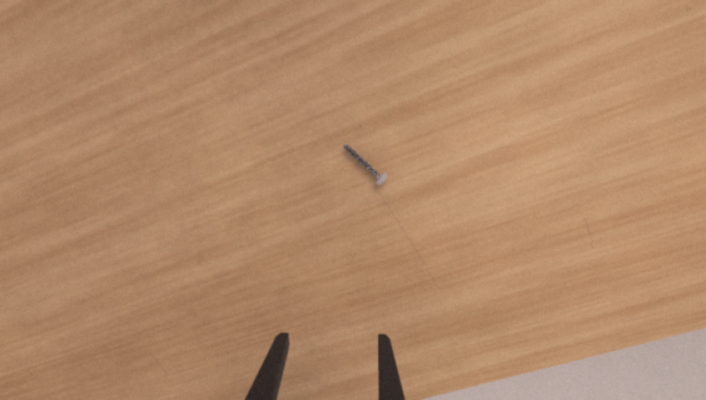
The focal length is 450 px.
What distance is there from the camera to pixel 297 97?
21.2 cm

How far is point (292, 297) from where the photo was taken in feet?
0.852

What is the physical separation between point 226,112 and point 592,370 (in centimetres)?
144.3

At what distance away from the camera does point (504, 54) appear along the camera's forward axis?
0.653ft

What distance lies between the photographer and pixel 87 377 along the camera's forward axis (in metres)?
0.295

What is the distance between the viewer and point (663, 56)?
7.71 inches

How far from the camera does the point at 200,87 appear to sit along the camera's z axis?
212mm

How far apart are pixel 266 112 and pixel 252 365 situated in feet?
0.533

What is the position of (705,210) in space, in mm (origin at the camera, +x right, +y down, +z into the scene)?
(176, 5, 224)

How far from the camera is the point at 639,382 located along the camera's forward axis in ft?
4.354

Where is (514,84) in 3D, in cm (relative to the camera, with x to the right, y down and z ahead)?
(7.3, -5.2, 20.4)

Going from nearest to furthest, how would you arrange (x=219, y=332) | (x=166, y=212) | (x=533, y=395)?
(x=166, y=212) → (x=219, y=332) → (x=533, y=395)

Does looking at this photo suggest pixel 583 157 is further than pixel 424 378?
No

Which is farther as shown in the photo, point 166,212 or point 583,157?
point 166,212

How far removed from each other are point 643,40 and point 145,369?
1.076 feet

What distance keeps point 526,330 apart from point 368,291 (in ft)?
0.312

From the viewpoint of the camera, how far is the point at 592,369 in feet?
4.316
